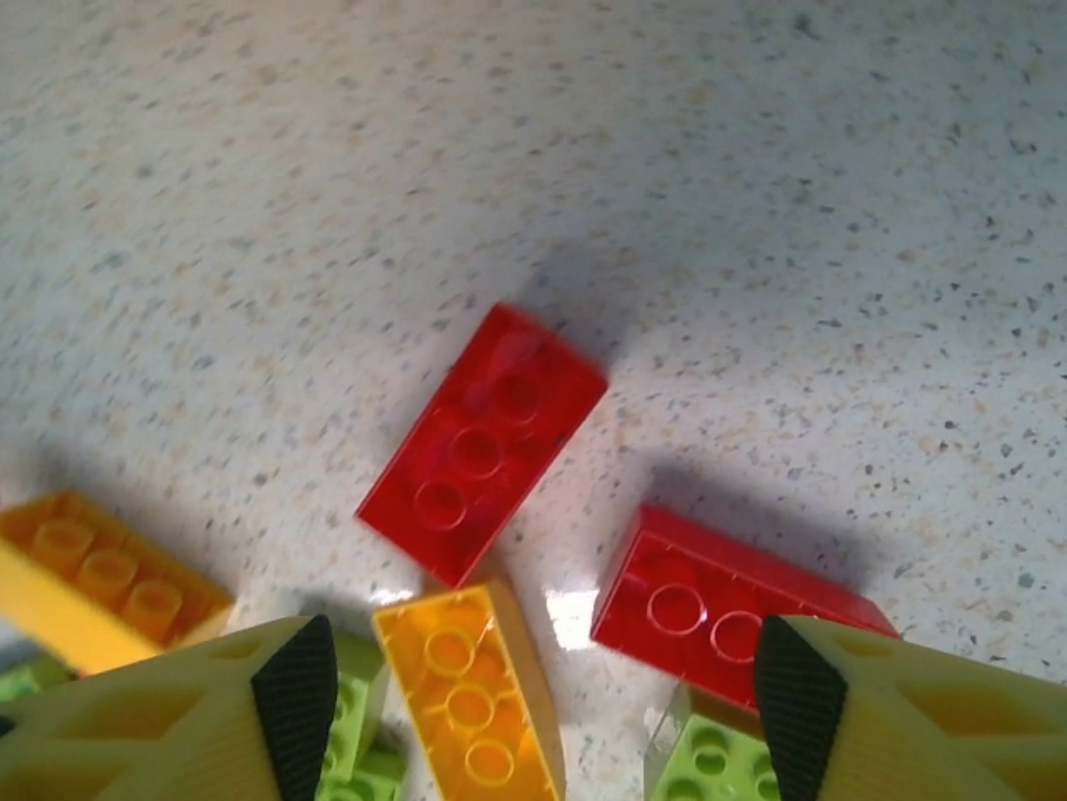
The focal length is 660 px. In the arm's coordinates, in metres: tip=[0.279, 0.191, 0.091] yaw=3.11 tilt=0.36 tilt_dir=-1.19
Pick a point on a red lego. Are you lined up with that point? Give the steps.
Red lego: pixel (517, 392)
Going straight down, the gripper lands at: (590, 497)
Error right in the picture ≈ -0.015 m
Error up in the picture ≈ 0.031 m
Picture right, in the arm's axes = (cos(yaw), sin(yaw)) = (cos(3.11), sin(3.11)) = (-1.000, 0.032)
Picture up, in the arm's axes = (-sin(yaw), cos(yaw)) = (-0.032, -1.000)
Move = error right × picture right + error up × picture up = -0.015 × (-1.000, 0.032) + 0.031 × (-0.032, -1.000) = (0.014, -0.031) m
Target = tip + move = (0.279, 0.191) + (0.014, -0.031) = (0.293, 0.160) m
Distance to move = √(0.014² + (-0.031)²) = 0.034 m
Lined up (within 0.02 m)? 0.034 ≥ 0.02, so no
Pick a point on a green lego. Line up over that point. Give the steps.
Green lego: pixel (706, 755)
Going straight down, the gripper lands at: (590, 497)
Error right in the picture ≈ 0.030 m
Error up in the picture ≈ -0.060 m
Picture right, in the arm's axes = (cos(yaw), sin(yaw)) = (cos(3.11), sin(3.11)) = (-1.000, 0.032)
Picture up, in the arm's axes = (-sin(yaw), cos(yaw)) = (-0.032, -1.000)
Move = error right × picture right + error up × picture up = 0.030 × (-1.000, 0.032) + (-0.060) × (-0.032, -1.000) = (-0.028, 0.061) m
Target = tip + move = (0.279, 0.191) + (-0.028, 0.061) = (0.251, 0.252) m
Distance to move = √((-0.028)² + 0.061²) = 0.067 m
Lined up to begin with (within 0.02 m)? 0.067 ≥ 0.02, so no
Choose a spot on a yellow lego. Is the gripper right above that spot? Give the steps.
Yellow lego: pixel (87, 588)
Going straight down, the gripper lands at: (590, 497)
Error right in the picture ≈ -0.130 m
Error up in the picture ≈ -0.021 m
Picture right, in the arm's axes = (cos(yaw), sin(yaw)) = (cos(3.11), sin(3.11)) = (-1.000, 0.032)
Picture up, in the arm's axes = (-sin(yaw), cos(yaw)) = (-0.032, -1.000)
Move = error right × picture right + error up × picture up = -0.130 × (-1.000, 0.032) + (-0.021) × (-0.032, -1.000) = (0.131, 0.017) m
Target = tip + move = (0.279, 0.191) + (0.131, 0.017) = (0.410, 0.208) m
Distance to move = √(0.131² + 0.017²) = 0.132 m
Lined up (within 0.02 m)? 0.132 ≥ 0.02, so no
